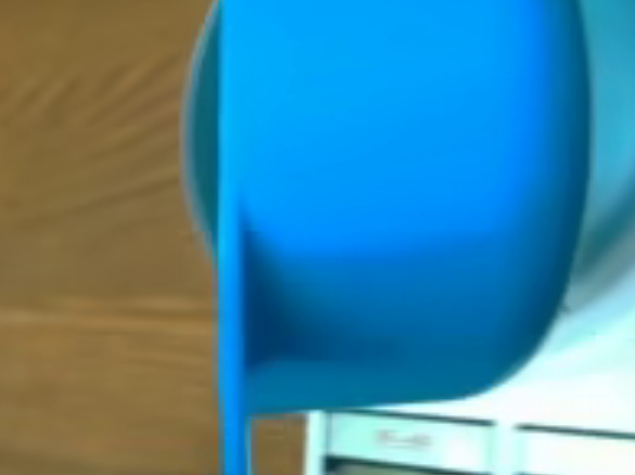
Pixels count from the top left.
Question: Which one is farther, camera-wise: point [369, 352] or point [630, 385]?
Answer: point [630, 385]

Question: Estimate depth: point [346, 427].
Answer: 14.9in

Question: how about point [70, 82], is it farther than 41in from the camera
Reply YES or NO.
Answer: NO

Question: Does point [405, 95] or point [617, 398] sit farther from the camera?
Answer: point [617, 398]

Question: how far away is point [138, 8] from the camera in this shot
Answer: 20.7in

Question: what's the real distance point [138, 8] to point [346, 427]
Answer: 10.1in

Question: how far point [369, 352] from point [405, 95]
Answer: 1.1in

